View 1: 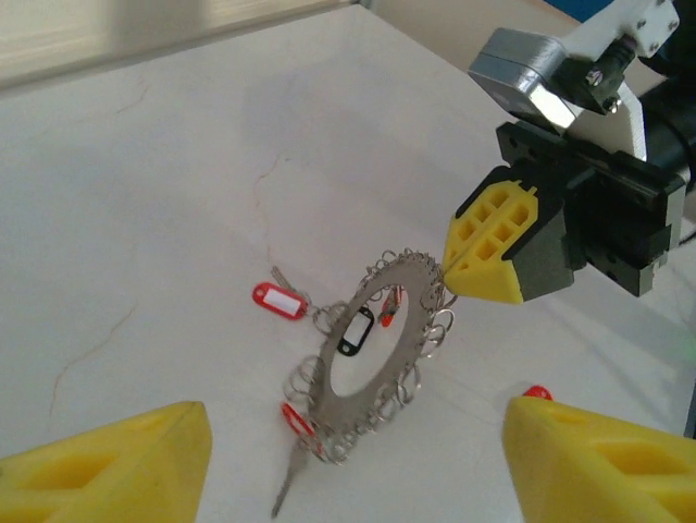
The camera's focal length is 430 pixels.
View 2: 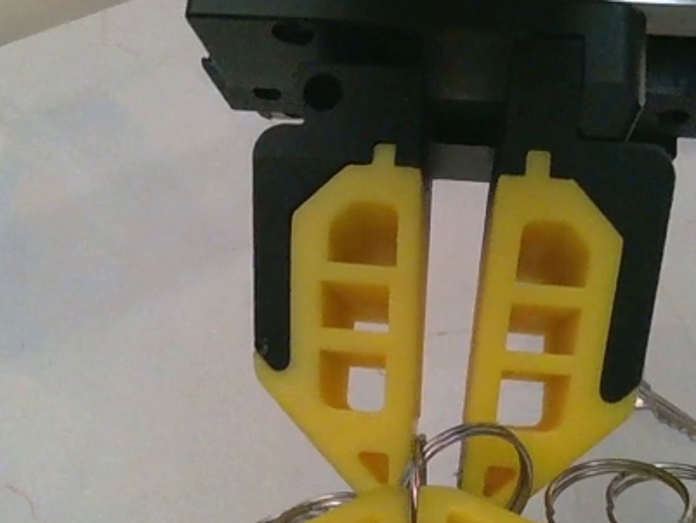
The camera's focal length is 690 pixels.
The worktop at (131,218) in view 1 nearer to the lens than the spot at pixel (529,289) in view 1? No.
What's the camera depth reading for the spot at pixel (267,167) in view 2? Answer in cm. 10.9
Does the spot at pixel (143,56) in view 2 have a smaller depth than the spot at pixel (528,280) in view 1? No.
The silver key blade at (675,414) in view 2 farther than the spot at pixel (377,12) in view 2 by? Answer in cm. 15.4
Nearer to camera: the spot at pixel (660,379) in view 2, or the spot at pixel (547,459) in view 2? spot at pixel (547,459) in view 2
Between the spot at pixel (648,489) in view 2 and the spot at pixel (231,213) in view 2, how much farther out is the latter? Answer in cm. 18.5
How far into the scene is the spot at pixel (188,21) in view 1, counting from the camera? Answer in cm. 57.0
